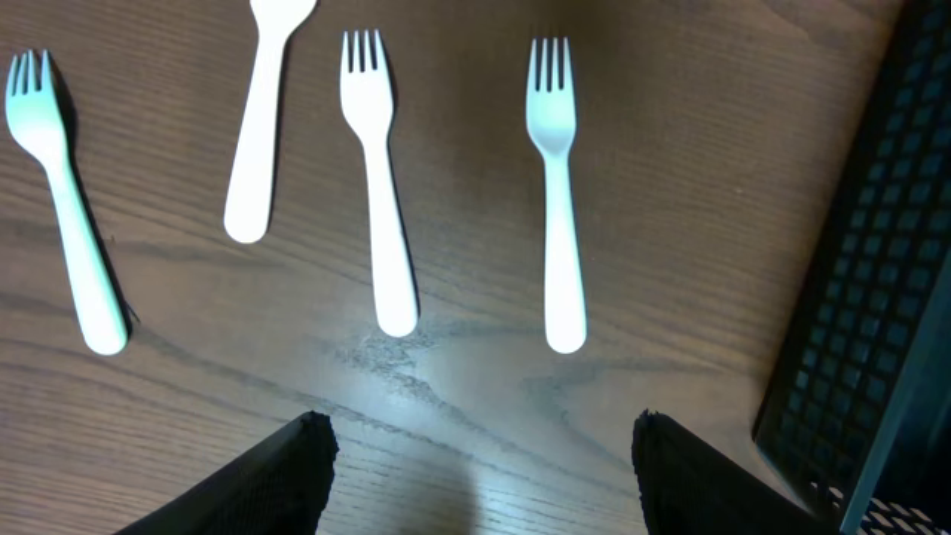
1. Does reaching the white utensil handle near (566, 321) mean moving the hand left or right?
right
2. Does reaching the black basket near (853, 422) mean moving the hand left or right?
right
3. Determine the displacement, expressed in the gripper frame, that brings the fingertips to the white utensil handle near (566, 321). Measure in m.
right by 0.048, down by 0.070, forward by 0.153
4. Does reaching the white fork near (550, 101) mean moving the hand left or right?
right
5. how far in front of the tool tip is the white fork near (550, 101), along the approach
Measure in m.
0.187
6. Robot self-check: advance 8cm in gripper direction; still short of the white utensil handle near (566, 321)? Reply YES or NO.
YES
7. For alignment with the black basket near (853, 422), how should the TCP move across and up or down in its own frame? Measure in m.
right by 0.162, down by 0.078
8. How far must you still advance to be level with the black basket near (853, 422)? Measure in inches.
3.4
